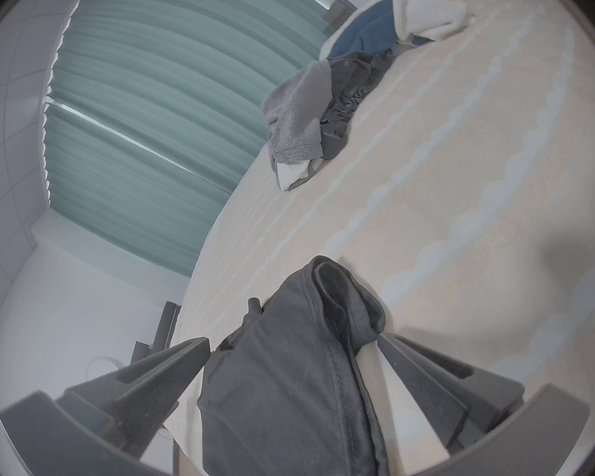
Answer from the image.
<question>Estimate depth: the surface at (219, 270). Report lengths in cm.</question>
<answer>roughly 53.5 centimetres</answer>
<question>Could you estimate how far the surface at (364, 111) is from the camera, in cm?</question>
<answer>roughly 25.6 centimetres</answer>
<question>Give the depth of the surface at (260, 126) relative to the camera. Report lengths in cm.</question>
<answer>roughly 132.3 centimetres</answer>
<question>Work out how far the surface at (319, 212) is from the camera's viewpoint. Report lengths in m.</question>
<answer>roughly 0.228 metres</answer>
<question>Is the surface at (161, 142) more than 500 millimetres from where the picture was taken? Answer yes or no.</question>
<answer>yes</answer>
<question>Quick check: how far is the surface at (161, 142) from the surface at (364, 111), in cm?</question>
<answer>roughly 173.5 centimetres</answer>
